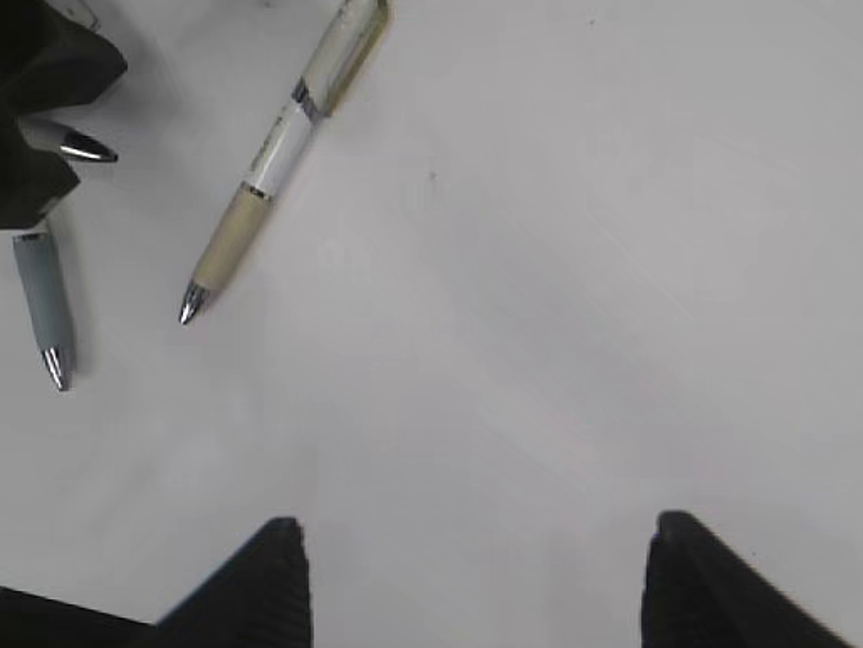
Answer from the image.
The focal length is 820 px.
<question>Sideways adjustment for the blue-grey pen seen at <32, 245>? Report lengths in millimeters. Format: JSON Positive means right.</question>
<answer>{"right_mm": -150}</answer>
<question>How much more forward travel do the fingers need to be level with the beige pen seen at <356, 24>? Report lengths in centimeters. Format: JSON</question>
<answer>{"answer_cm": 20.4}</answer>
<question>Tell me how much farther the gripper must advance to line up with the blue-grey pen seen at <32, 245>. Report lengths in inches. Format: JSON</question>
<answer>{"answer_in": 7.3}</answer>
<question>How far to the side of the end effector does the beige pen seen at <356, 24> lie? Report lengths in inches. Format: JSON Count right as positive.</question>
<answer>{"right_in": -1.4}</answer>
